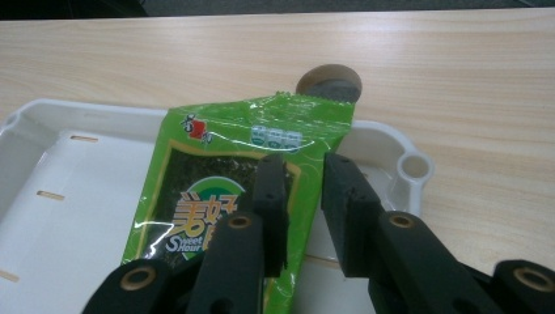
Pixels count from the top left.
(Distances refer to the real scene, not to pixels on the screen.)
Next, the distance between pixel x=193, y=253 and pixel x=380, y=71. 187 mm
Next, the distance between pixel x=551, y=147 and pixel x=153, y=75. 320 mm
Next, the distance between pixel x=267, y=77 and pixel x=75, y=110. 161 mm
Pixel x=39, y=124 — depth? 254 mm
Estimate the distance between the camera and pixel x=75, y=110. 231 mm
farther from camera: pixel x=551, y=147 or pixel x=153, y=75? Pixel x=153, y=75
